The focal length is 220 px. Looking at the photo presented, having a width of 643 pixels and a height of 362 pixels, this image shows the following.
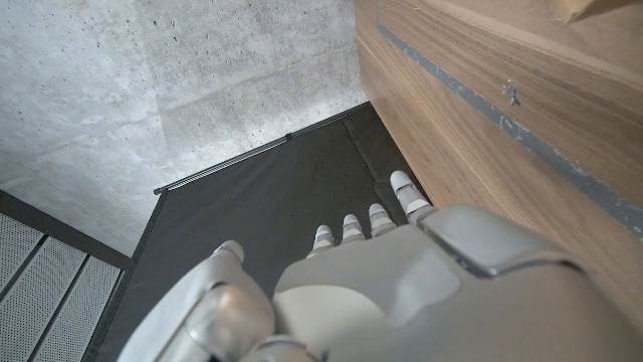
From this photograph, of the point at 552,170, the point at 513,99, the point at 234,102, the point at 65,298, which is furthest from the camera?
the point at 65,298

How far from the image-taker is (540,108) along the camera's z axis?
207 mm

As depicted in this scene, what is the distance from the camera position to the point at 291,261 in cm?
51.5

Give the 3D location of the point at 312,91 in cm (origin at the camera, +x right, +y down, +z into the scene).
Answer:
(-1.4, -33.4, 84.5)

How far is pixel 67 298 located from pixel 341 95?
1461 mm

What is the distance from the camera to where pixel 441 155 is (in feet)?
1.321

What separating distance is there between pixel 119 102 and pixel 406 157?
3.092 ft

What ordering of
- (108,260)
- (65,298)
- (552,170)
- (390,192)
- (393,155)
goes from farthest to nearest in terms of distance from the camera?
(108,260) > (65,298) > (393,155) > (390,192) > (552,170)

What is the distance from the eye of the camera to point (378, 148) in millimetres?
678

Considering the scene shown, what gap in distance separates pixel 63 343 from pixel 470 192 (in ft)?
5.175

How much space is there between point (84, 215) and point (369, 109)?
135.9 cm

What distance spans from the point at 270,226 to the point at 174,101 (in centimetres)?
56.4

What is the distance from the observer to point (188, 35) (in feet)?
2.213

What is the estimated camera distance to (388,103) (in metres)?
0.607

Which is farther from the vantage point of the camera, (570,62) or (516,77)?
(516,77)

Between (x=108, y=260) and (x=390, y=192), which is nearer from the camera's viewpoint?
(x=390, y=192)

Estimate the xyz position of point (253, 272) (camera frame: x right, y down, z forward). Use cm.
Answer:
(-14.9, 18.4, 52.9)

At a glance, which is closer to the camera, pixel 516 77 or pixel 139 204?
pixel 516 77

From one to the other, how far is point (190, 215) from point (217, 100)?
1.268 ft

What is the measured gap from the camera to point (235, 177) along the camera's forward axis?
0.805 m

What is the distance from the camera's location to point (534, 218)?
0.244 m

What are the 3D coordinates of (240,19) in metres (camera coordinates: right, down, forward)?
(-0.228, -0.461, 0.671)

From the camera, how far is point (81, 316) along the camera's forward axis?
1038mm
